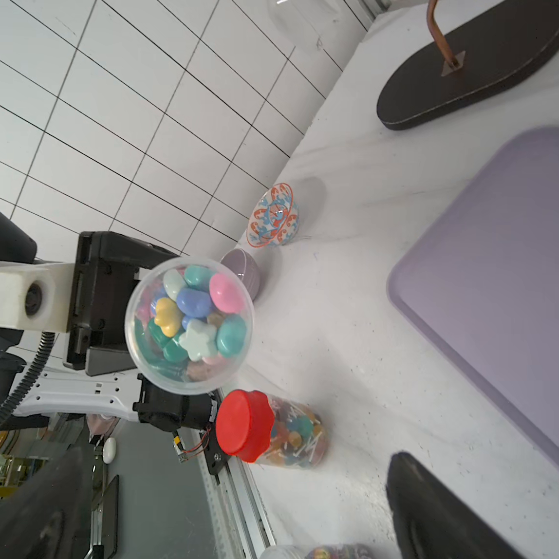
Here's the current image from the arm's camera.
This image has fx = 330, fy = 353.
What is the depth value of the patterned bowl at (x=277, y=199)? Measure in centimeters. Round it. Tell me briefly. Answer: Approximately 63 centimeters.
I'm curious how long the jar at (x=270, y=430) is. Measure in centimeters. Round it. Tell me briefly. Answer: Around 14 centimeters, longest side.
